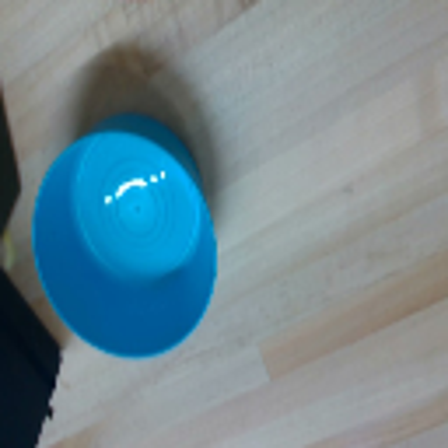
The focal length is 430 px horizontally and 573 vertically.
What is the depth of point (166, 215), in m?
0.30
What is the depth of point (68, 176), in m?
0.28
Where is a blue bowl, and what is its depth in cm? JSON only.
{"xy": [124, 243], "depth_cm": 31.1}
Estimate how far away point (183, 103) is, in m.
0.28
